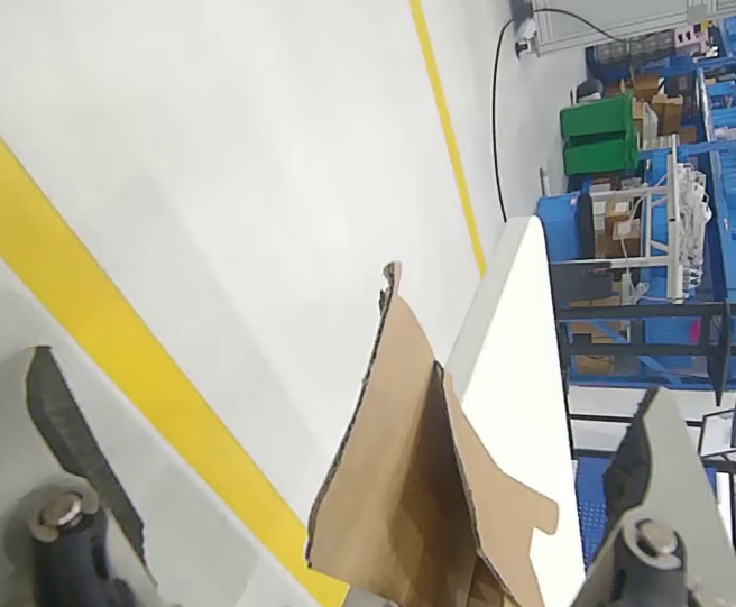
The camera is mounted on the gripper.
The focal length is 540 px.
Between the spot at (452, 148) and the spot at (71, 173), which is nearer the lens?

the spot at (71, 173)

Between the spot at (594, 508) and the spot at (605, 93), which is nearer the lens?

the spot at (594, 508)

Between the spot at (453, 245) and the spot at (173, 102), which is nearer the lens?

the spot at (173, 102)

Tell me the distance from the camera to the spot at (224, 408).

approximately 94 cm

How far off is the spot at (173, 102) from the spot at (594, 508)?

approximately 388 cm

